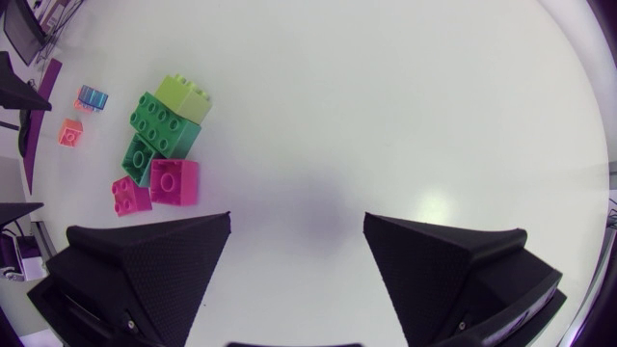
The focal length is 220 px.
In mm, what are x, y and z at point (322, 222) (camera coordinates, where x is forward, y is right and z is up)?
(137, 14, -38)

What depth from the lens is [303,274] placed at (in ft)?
0.442

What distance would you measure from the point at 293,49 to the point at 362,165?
10.0 centimetres

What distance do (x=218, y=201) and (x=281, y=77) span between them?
0.328 ft

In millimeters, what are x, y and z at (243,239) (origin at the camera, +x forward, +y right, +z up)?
(141, -39, -53)

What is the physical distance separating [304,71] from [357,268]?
0.465ft

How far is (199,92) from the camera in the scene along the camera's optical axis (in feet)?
0.462

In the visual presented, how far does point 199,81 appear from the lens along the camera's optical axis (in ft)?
0.519

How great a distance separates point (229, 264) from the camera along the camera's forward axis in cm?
14.0

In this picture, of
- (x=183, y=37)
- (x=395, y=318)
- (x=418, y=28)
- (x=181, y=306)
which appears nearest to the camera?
(x=181, y=306)

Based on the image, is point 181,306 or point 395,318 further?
point 395,318

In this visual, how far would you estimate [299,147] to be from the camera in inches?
5.66

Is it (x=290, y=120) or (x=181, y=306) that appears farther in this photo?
(x=290, y=120)

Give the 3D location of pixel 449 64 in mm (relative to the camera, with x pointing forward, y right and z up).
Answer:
(138, 124, 82)

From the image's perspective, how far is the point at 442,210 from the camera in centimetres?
12.9

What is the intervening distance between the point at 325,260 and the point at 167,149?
13.2 cm

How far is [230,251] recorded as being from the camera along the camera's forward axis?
141 mm

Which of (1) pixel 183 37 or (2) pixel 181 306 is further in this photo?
(1) pixel 183 37

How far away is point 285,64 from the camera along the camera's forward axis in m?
0.151

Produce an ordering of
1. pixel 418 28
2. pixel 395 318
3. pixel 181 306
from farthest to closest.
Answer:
pixel 418 28, pixel 395 318, pixel 181 306

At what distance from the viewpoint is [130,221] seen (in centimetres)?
15.4

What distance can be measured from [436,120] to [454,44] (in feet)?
0.276

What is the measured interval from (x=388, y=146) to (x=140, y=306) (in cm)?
15.2
